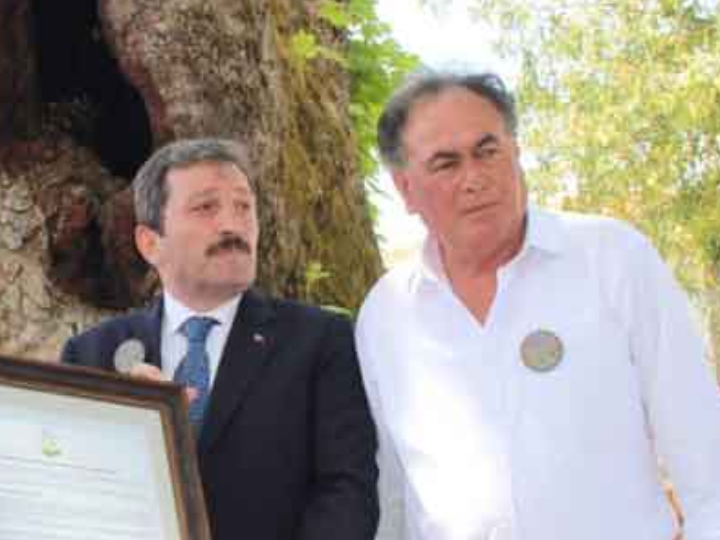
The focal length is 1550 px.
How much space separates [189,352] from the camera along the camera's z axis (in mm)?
3309

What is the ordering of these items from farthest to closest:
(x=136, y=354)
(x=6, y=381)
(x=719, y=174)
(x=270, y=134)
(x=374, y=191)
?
(x=719, y=174), (x=374, y=191), (x=270, y=134), (x=136, y=354), (x=6, y=381)

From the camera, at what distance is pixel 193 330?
10.9ft

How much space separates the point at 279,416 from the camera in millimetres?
3166

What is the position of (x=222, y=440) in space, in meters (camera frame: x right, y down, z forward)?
(-0.28, 0.35, 3.16)

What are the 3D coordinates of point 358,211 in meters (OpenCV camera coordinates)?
(-0.01, -0.21, 5.69)

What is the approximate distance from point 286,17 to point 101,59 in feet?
2.29

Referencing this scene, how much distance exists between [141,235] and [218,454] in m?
0.61

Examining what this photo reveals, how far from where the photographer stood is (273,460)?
10.3 feet

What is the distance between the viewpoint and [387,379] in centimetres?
319

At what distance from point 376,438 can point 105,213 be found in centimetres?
214

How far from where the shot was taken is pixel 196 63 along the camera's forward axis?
193 inches

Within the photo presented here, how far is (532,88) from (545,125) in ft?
1.77

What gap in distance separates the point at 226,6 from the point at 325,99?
32.8 inches

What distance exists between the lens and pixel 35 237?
16.4 ft

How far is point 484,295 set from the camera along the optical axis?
3.19 meters

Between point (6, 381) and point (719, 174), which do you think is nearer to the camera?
point (6, 381)

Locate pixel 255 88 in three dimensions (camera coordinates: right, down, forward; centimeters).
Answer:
(-34, -58, 499)

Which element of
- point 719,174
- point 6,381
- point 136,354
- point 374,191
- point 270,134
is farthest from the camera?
point 719,174

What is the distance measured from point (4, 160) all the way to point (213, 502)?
236 centimetres

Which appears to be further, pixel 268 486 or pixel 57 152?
pixel 57 152

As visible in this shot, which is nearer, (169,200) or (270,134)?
(169,200)

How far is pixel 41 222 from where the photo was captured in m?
4.99
